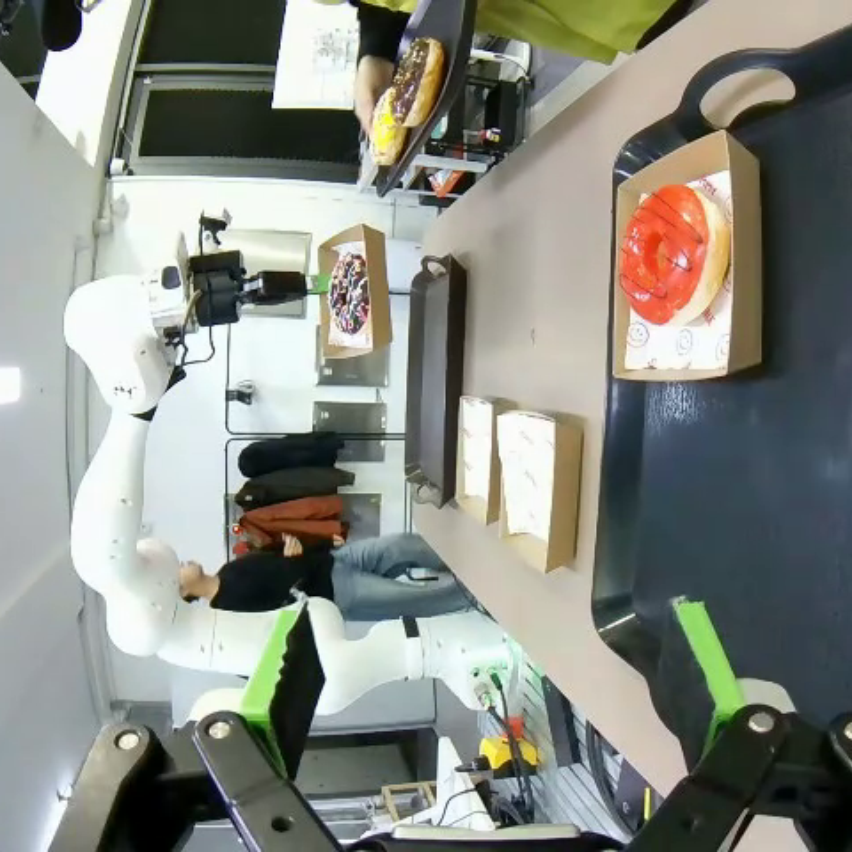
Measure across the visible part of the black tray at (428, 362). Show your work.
Physical size ≈ 40.8 cm
Edge pixels: (429, 502), (439, 259)
Size in the image = √((439 - 429)² + (502 - 259)²) = 243 px
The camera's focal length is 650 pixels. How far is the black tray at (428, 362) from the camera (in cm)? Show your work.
Depth = focal length × physical size / size in the image = 650 × 40.8 / 243 = 109.1 cm
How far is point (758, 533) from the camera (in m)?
0.354
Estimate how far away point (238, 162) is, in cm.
390.7
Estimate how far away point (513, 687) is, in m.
1.087
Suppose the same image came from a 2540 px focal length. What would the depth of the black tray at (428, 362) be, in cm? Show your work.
Depth = focal length × physical size / size in the image = 2540 × 40.8 / 243 = 426.5 cm
